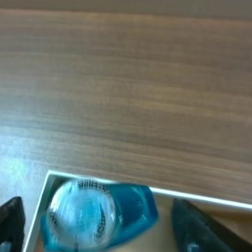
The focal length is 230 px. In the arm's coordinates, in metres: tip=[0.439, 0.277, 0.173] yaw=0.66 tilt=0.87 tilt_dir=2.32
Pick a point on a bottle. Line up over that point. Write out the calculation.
Bottle: pixel (99, 213)
Spot straight below the gripper: (104, 210)
Gap right in the image ≈ -0.002 m
Gap up in the image ≈ -0.001 m
Image right, in the arm's axes = (cos(yaw), sin(yaw)) = (cos(0.66), sin(0.66)) = (0.790, 0.613)
Image up, in the arm's axes = (-sin(yaw), cos(yaw)) = (-0.613, 0.790)
Move = gap right · image right + gap up · image up = -0.002 · (0.790, 0.613) + (-0.001) · (-0.613, 0.790) = (-0.001, -0.002) m
Target = tip + move = (0.439, 0.277) + (-0.001, -0.002) = (0.438, 0.275) m
Distance to move = √((-0.001)² + (-0.002)²) = 0.002 m
Lined up to begin with (within 0.02 m)? 0.002 < 0.02, so yes
